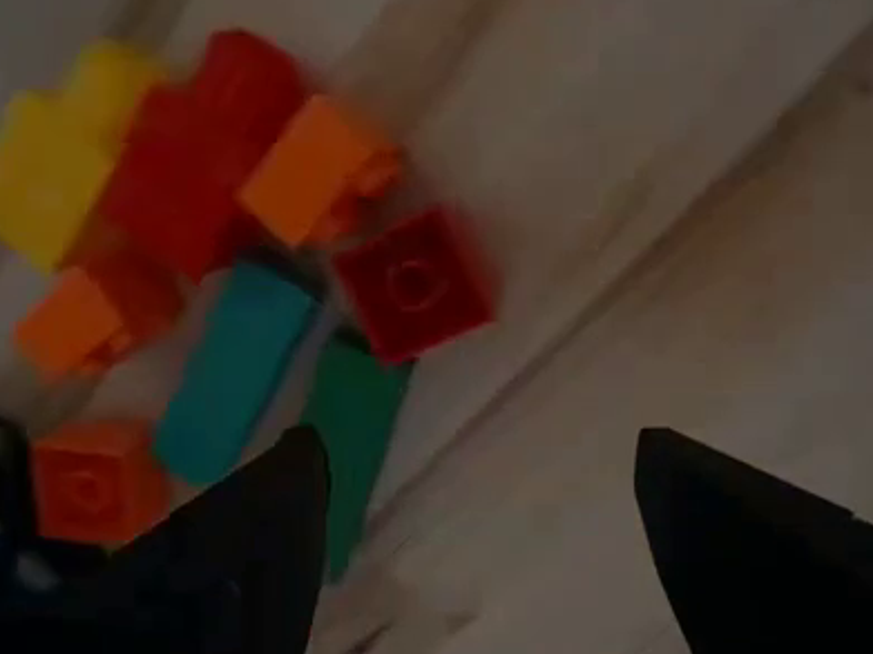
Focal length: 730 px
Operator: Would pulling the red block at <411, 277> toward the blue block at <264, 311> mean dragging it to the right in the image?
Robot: no
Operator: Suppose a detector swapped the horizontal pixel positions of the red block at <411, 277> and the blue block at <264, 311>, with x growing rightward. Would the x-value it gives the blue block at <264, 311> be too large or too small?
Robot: too large
